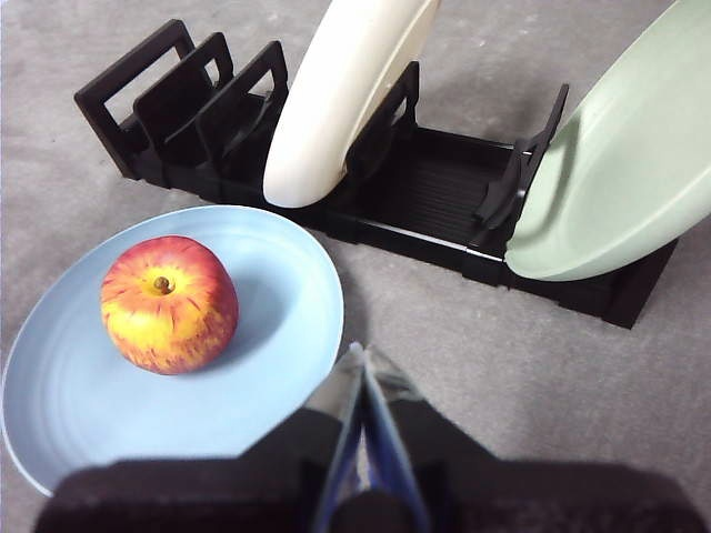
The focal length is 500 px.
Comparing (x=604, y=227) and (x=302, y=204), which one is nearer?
(x=604, y=227)

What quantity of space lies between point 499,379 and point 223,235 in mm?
206

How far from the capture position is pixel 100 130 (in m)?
0.379

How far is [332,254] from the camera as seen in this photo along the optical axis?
34.7 cm

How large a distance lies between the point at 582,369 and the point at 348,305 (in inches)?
5.53

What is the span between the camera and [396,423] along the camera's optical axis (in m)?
0.091

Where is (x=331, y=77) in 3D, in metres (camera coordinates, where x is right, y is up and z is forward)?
(-0.014, 0.082, 0.219)

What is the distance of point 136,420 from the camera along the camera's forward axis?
28.2 centimetres

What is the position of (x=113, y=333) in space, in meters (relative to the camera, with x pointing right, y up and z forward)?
(-0.128, -0.035, 0.256)

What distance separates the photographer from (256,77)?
1.204 ft

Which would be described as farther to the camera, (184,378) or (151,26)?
(151,26)

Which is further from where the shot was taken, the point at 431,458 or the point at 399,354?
the point at 399,354

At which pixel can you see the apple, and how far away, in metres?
[168,303], 0.263 metres

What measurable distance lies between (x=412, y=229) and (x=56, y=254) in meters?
0.265

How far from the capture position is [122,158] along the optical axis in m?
0.397

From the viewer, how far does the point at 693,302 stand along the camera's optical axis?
11.50 inches

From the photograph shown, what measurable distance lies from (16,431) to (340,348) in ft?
0.584

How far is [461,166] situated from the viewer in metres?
0.378
